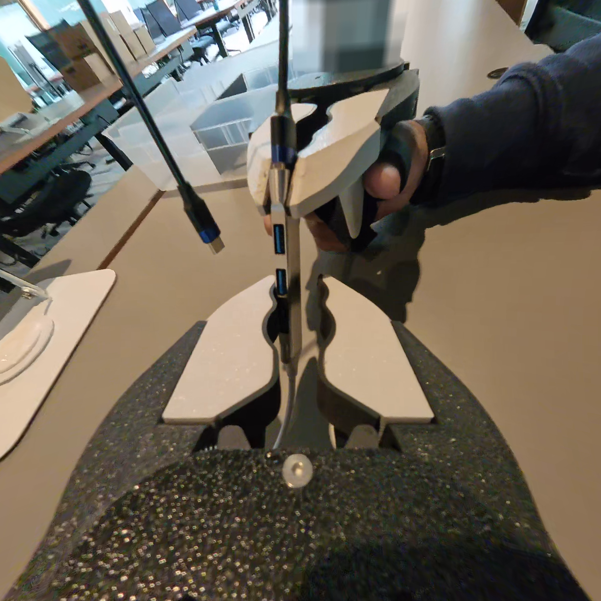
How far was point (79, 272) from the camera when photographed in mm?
365

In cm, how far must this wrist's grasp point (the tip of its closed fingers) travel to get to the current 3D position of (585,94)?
24.7

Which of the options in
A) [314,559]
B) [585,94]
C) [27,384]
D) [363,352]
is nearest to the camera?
[314,559]

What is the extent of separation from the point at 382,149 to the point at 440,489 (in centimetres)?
13.9

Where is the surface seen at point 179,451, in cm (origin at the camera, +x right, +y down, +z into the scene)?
(-2.7, 3.3, 5.5)

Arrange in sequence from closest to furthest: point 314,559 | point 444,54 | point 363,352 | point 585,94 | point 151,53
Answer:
point 314,559
point 363,352
point 585,94
point 444,54
point 151,53

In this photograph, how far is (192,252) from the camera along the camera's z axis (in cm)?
31.9

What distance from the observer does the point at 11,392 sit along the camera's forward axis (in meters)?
0.258

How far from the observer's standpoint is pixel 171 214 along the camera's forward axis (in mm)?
389

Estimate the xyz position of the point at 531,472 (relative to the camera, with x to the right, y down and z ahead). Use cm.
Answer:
(11.9, 8.8, 12.9)

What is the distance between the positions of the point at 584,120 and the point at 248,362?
0.289m

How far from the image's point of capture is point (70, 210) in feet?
5.401

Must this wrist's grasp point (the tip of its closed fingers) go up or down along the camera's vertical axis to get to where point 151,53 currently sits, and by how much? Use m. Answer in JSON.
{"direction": "up", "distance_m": 1.877}

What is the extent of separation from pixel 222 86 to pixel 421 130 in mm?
436

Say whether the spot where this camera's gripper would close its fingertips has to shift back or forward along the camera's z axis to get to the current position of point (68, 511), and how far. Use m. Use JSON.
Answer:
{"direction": "back", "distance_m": 0.096}

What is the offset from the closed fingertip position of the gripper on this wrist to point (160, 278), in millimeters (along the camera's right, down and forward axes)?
(-168, -15, 162)

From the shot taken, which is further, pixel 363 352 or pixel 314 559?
pixel 363 352

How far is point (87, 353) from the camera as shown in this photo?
266mm

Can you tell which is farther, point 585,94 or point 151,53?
point 151,53

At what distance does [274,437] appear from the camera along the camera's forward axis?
0.563ft

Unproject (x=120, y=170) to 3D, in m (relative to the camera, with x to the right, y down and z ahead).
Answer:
(-2.132, -1.544, 2.994)

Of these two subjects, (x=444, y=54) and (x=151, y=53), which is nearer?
(x=444, y=54)

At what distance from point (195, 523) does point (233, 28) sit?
6.136 meters

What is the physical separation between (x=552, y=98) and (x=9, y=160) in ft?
6.011

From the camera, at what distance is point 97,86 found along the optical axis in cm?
173.6

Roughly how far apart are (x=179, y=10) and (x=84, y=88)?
3.525 m

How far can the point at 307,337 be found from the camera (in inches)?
8.14
